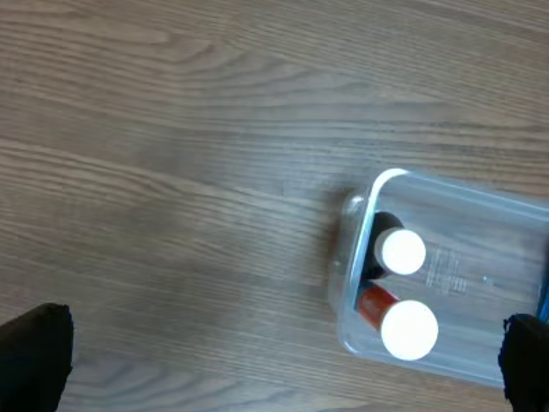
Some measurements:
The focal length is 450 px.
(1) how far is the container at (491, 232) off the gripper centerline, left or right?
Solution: 19.4 centimeters right, approximately.
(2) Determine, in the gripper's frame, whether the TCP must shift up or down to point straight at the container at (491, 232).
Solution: Go down.
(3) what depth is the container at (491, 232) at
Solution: It's 42.3 centimeters away.
